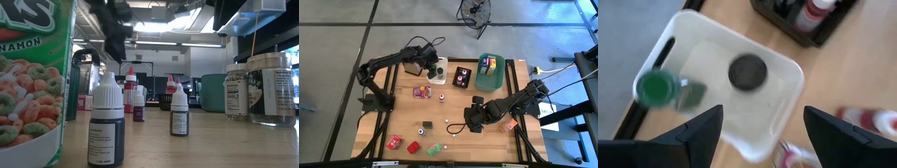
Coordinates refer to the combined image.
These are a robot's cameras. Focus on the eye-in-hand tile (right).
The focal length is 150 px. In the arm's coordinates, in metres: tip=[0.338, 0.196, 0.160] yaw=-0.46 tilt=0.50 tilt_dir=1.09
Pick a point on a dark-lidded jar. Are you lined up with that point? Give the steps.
Dark-lidded jar: at (747, 72)
Where the gripper would land: (754, 109)
Gap right in the picture ~ -0.011 m
Gap up in the picture ~ 0.041 m
Picture right, in the arm's axes = (cos(yaw), sin(yaw)) = (cos(-0.46), sin(-0.46)) = (0.896, -0.444)
Picture up, in the arm's axes = (-sin(yaw), cos(yaw)) = (0.444, 0.896)
Move = gap right * picture right + gap up * picture up = -0.011 * (0.896, -0.444) + 0.041 * (0.444, 0.896) = (0.008, 0.042) m
Target = tip + move = (0.338, 0.196) + (0.008, 0.042) = (0.346, 0.238) m
Distance to move = sqrt(0.008**2 + 0.042**2) = 0.043 m
Lined up (within 0.02 m)? 0.043 >= 0.02, so no
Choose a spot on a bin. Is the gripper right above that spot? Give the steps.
Bin: at (794, 74)
Where the gripper would land: (754, 109)
Gap right in the picture ~ 0.054 m
Gap up in the picture ~ 0.050 m
Picture right, in the arm's axes = (cos(yaw), sin(yaw)) = (cos(-0.46), sin(-0.46)) = (0.896, -0.444)
Picture up, in the arm's axes = (-sin(yaw), cos(yaw)) = (0.444, 0.896)
Move = gap right * picture right + gap up * picture up = 0.054 * (0.896, -0.444) + 0.050 * (0.444, 0.896) = (0.071, 0.021) m
Target = tip + move = (0.338, 0.196) + (0.071, 0.021) = (0.409, 0.217) m
Distance to move = sqrt(0.071**2 + 0.021**2) = 0.074 m
Lined up (within 0.02 m)? 0.074 >= 0.02, so no
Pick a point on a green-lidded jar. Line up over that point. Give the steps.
Green-lidded jar: at (657, 88)
Where the gripper would land: (754, 109)
Gap right in the picture ~ -0.109 m
Gap up in the picture ~ 0.024 m
Picture right, in the arm's axes = (cos(yaw), sin(yaw)) = (cos(-0.46), sin(-0.46)) = (0.896, -0.444)
Picture up, in the arm's axes = (-sin(yaw), cos(yaw)) = (0.444, 0.896)
Move = gap right * picture right + gap up * picture up = -0.109 * (0.896, -0.444) + 0.024 * (0.444, 0.896) = (-0.087, 0.070) m
Target = tip + move = (0.338, 0.196) + (-0.087, 0.070) = (0.251, 0.266) m
Distance to move = sqrt((-0.087)**2 + 0.070**2) = 0.112 m
Lined up before the move (within 0.02 m)? 0.112 >= 0.02, so no
